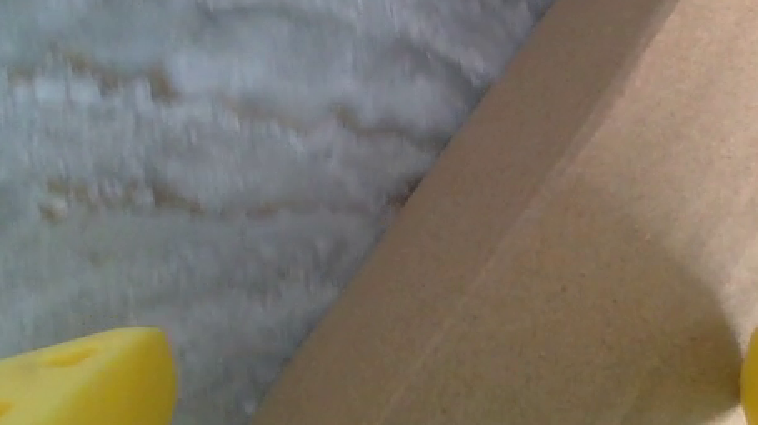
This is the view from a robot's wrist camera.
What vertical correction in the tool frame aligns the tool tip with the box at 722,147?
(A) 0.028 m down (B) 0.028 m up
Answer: (B)
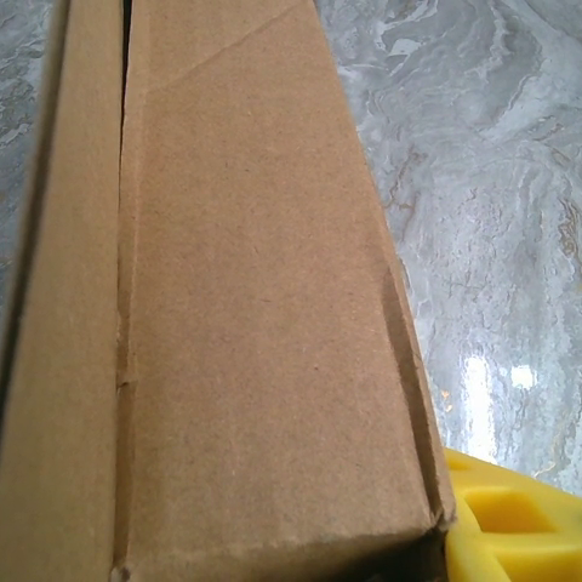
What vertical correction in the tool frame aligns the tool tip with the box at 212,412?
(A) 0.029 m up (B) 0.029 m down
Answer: (A)
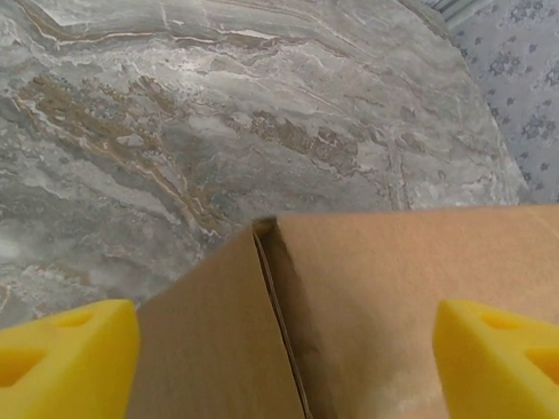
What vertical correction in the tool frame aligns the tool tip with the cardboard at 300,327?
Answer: 0.007 m down
